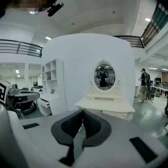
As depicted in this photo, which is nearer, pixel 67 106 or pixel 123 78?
pixel 123 78

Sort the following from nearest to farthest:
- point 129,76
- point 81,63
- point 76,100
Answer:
point 129,76
point 81,63
point 76,100

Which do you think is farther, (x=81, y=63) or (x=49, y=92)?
(x=49, y=92)

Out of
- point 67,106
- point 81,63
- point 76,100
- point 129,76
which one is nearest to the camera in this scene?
point 129,76

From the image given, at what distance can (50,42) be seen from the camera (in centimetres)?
181.9

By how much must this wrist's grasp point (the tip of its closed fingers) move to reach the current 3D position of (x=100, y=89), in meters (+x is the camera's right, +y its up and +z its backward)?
(0.386, -0.068, -0.972)

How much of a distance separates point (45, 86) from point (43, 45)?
301.0 centimetres

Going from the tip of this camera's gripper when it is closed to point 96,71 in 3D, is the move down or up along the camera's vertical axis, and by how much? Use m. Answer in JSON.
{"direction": "up", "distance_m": 0.343}

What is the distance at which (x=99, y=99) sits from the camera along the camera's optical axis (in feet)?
3.363

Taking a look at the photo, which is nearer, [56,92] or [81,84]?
[81,84]

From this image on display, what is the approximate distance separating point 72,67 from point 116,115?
4.664ft

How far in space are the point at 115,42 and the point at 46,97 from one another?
7.498 feet

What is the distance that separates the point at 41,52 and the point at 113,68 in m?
4.239

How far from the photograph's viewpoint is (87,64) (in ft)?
3.737

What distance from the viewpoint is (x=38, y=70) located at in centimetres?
283.4

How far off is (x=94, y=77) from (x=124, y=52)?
0.864 m

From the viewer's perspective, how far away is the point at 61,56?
4.929 ft

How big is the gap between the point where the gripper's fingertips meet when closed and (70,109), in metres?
1.769

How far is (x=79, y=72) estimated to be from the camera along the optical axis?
49.47 inches

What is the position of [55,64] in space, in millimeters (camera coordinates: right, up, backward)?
(-996, 686, -1499)

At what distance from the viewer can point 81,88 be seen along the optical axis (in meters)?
1.289

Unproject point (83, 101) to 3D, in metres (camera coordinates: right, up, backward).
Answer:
(-0.016, -0.366, -0.983)

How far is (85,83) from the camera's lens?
122.0 centimetres

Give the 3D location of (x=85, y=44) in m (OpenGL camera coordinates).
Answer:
(0.043, 1.035, -1.090)

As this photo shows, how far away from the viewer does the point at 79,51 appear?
1180 mm

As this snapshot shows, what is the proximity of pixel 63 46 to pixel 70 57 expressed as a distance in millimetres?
664

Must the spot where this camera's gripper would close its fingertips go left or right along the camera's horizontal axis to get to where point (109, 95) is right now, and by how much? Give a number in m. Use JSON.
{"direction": "right", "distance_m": 0.536}
